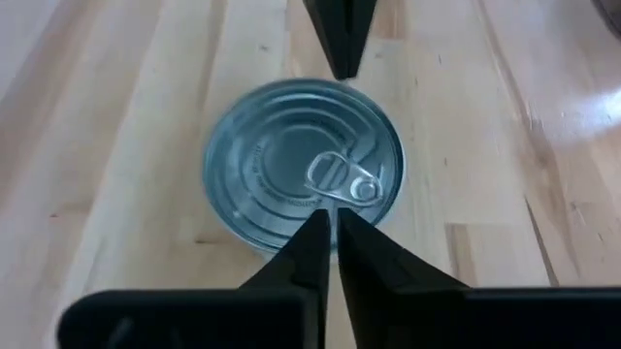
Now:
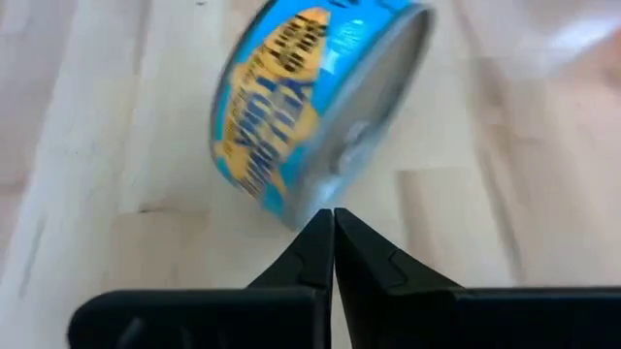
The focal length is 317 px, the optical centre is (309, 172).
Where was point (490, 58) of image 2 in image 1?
[536, 120]
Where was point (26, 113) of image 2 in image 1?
[96, 137]
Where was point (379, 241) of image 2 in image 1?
on the gripper
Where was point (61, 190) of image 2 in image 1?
[123, 214]
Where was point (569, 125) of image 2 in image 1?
[617, 192]
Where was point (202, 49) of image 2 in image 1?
hidden
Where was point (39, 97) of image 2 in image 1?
[109, 123]
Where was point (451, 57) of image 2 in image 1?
[498, 117]
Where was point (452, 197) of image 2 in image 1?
[501, 254]
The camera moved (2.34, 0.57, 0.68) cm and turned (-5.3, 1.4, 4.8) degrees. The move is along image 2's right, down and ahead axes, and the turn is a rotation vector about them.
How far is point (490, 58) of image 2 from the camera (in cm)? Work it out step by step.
Match in image 1: (536, 120)
Lens distortion: small
Corrected for the turn = (536, 120) rotated by (5.3, -1.4, -4.8) degrees = (523, 72)
Shift in x = 523 − 490 = 33 px
Pixels from centre = 523 − 309 = 214 px
Depth = (focal length × move right − pixels from centre × move ahead) / shift = (317 × 2.34 − 214 × 0.68) / 33 = (741.78 − 145.52) / 33 = 596.26 / 33 = 18.1 cm
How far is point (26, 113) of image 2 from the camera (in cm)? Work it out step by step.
Match in image 1: (96, 137)
Lens distortion: small
Corrected for the turn = (96, 137) rotated by (5.3, -1.4, -4.8) degrees = (78, 125)
Shift in x = 78 − 26 = 52 px
Pixels from centre = 78 − 309 = -231 px
Depth = (focal length × move right − pixels from centre × move ahead) / shift = (317 × 2.34 − (-231) × 0.68) / 52 = (741.78 − (-157.08)) / 52 = 898.86 / 52 = 17.3 cm
